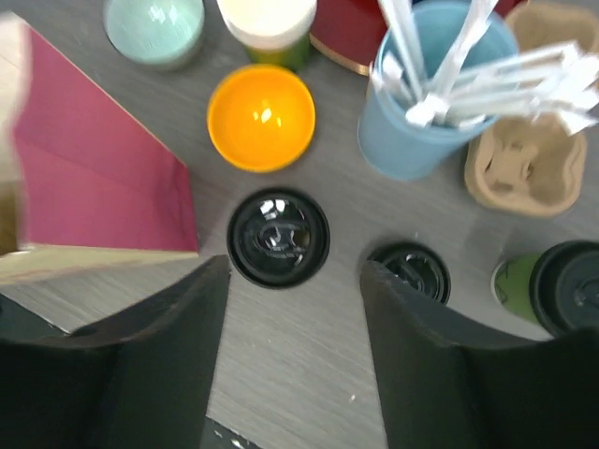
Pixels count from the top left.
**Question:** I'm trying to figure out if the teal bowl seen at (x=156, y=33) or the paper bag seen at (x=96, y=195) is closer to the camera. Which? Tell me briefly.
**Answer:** The paper bag is closer to the camera.

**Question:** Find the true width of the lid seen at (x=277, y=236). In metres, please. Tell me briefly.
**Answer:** Best guess: 0.086m.

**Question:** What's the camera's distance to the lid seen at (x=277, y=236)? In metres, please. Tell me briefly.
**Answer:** 0.304m or so.

